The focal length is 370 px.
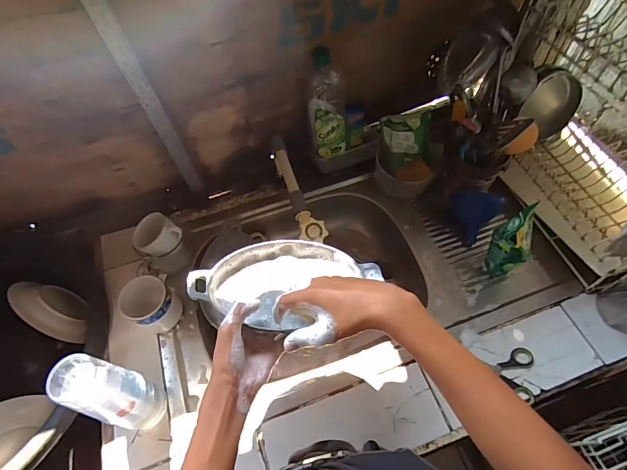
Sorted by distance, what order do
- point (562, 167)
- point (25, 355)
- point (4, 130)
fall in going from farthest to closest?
1. point (562, 167)
2. point (25, 355)
3. point (4, 130)

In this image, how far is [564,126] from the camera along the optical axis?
0.841 meters

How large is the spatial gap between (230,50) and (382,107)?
0.383 meters

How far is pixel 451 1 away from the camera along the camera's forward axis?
2.338 ft

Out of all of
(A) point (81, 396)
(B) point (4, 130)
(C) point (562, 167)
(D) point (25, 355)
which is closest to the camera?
(A) point (81, 396)

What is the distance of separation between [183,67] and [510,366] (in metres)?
0.765

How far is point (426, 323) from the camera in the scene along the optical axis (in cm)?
36.8

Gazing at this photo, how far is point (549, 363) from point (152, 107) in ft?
2.686

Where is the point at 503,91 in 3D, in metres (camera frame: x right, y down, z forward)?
(0.358, -0.271, 0.695)

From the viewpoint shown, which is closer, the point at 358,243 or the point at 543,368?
the point at 543,368

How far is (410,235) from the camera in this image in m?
0.799

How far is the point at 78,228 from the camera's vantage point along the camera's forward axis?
87.5 cm

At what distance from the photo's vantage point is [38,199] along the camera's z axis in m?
0.775

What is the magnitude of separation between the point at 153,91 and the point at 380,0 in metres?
0.417

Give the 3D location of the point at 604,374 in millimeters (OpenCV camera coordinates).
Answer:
(505, 242, 643)

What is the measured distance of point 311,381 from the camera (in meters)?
0.654

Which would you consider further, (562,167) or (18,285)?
(562,167)

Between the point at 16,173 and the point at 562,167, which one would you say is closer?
the point at 16,173

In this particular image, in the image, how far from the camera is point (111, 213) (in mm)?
863

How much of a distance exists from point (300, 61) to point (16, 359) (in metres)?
0.763

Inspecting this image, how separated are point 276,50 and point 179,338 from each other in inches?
22.36

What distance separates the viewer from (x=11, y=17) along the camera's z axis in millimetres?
471

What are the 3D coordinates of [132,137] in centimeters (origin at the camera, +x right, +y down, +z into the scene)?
(-34.6, -18.5, 69.0)
